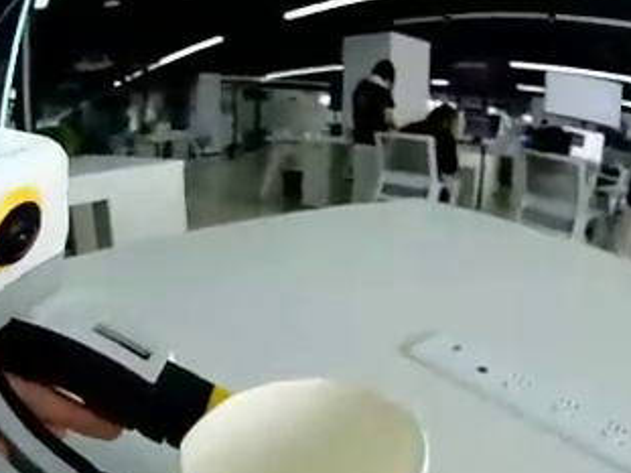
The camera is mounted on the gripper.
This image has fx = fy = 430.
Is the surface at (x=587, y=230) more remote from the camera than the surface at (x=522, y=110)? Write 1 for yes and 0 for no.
0
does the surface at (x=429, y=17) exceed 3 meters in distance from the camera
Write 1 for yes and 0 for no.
1
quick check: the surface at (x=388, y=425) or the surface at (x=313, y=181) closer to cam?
The surface at (x=388, y=425), I think.
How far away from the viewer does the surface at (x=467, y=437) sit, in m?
Estimated at 0.22 meters.
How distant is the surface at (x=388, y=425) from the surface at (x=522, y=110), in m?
3.55 meters
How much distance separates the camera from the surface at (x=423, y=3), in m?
Somewhere near 4.69 meters.
